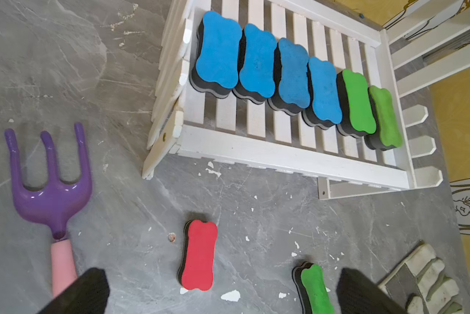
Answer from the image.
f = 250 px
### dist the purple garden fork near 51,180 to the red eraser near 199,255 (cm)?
18

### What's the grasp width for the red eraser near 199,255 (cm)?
4

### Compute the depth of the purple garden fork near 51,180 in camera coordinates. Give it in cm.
27

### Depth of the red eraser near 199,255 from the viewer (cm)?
29

